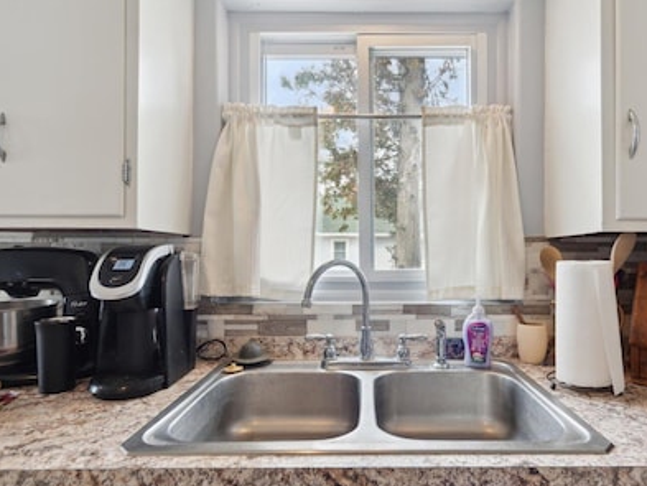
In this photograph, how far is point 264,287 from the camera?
1.41 meters

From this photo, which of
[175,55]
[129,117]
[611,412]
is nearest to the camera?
[611,412]

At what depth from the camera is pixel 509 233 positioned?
1321mm

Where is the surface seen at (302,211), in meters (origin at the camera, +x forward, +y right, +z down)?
(1.44, -0.06, -0.11)

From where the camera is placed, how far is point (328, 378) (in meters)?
1.23

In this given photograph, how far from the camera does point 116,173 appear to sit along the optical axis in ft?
3.62

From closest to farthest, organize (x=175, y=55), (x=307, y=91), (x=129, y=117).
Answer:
(x=129, y=117) → (x=175, y=55) → (x=307, y=91)

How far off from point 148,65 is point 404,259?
38.9 inches

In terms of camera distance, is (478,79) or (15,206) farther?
(478,79)

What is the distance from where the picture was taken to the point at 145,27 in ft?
3.71

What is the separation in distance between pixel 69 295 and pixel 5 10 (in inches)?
29.2

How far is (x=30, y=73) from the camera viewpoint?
3.67ft

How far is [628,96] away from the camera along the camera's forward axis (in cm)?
94

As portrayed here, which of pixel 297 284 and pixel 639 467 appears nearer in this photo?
pixel 639 467

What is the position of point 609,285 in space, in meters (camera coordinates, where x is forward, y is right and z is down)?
(0.95, 0.72, 0.11)

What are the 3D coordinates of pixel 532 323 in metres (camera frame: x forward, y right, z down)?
(1.25, 0.68, 0.26)

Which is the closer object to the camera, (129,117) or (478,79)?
(129,117)

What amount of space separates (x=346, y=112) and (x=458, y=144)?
43cm

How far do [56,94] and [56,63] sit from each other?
3.1 inches

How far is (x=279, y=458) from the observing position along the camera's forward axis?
726mm

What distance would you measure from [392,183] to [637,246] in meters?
0.85

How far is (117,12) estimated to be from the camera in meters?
1.10

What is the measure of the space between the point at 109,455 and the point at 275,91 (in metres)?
1.25
